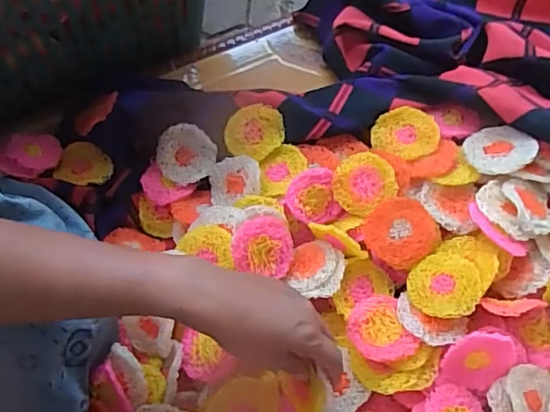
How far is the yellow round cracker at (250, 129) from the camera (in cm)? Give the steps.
Edges: (223, 133), (285, 133)
Actual size ~ 6.9 cm
Size in the image = 285 - 223 = 62 px
Focal length ~ 550 px
Depth = focal length * actual size / size in the image = 550 * 6.9 / 62 = 61.2 cm
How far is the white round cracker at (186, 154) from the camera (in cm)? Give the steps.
Edges: (185, 123), (185, 186)
Actual size ~ 7.1 cm
Size in the image = 186 - 123 = 63 px
Depth = focal length * actual size / size in the image = 550 * 7.1 / 63 = 62.0 cm
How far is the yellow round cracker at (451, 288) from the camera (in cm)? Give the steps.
Edges: (406, 288), (486, 288)
Actual size ~ 7.7 cm
Size in the image = 486 - 406 = 80 px
Depth = focal length * actual size / size in the image = 550 * 7.7 / 80 = 52.9 cm
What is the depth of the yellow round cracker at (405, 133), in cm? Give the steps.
Edges: (370, 133), (440, 133)
Actual size ~ 7.6 cm
Size in the image = 440 - 370 = 70 px
Depth = focal length * actual size / size in the image = 550 * 7.6 / 70 = 59.7 cm
